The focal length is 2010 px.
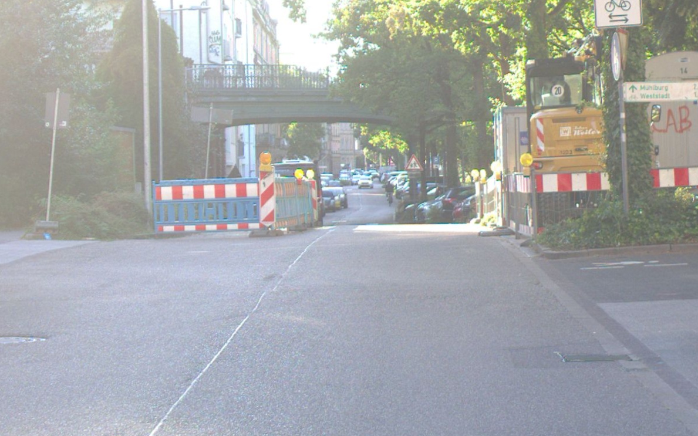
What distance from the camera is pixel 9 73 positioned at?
145 feet

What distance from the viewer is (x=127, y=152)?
5363 cm

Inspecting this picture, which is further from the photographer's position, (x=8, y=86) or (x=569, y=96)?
(x=8, y=86)

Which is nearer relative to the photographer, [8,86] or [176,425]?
[176,425]

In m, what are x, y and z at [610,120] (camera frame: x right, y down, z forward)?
(4.04, -1.49, 30.99)

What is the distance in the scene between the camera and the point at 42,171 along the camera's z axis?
4794 cm

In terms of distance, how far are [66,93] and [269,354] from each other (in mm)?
30492

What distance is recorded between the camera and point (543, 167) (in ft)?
103

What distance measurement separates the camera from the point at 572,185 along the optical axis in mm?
27762

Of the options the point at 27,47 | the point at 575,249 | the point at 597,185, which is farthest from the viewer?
the point at 27,47

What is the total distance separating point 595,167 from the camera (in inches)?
1219

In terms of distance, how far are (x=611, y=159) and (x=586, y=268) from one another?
7854 mm

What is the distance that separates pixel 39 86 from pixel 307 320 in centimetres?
2789

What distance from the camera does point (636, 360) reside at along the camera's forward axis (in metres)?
14.2

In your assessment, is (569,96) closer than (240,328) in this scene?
No

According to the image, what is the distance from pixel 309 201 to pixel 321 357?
26.2 meters

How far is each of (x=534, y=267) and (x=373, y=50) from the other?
55.2m

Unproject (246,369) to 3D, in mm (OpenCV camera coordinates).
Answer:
(-693, 1021, 13724)

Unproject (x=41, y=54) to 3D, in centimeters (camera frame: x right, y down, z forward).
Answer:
(-676, -358, 4441)

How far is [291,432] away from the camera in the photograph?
10656mm

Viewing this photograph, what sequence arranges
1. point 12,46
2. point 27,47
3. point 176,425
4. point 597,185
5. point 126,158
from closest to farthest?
point 176,425 < point 597,185 < point 12,46 < point 27,47 < point 126,158

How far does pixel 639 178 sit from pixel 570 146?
564 cm

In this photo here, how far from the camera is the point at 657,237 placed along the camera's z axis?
976 inches
